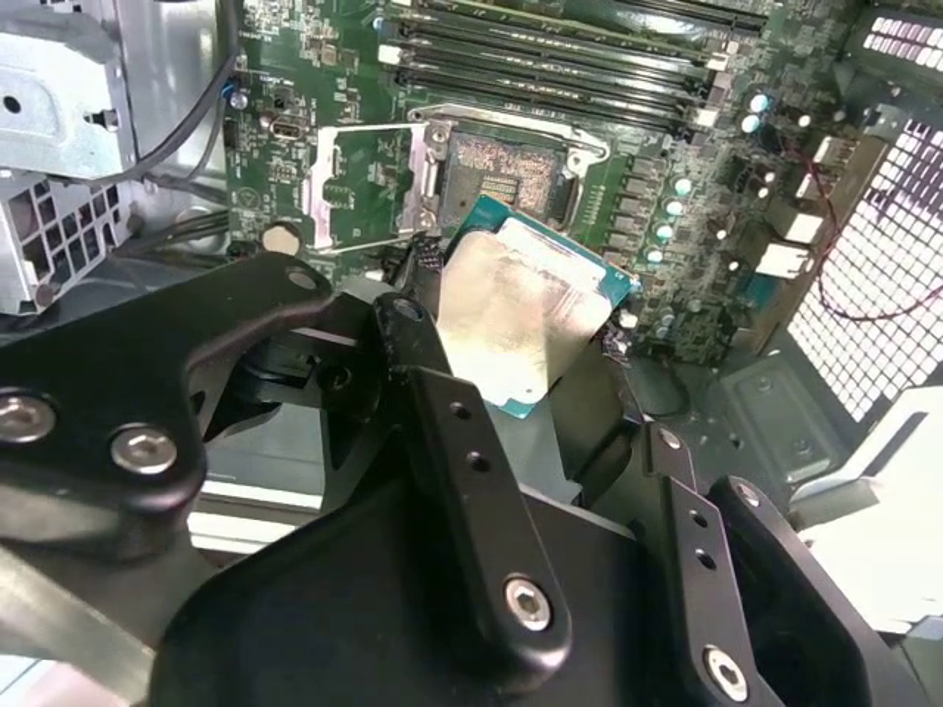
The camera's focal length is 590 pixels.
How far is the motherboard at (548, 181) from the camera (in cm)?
30.2
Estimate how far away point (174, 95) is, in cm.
29.7
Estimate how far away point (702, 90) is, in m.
0.268
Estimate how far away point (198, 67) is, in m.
0.289
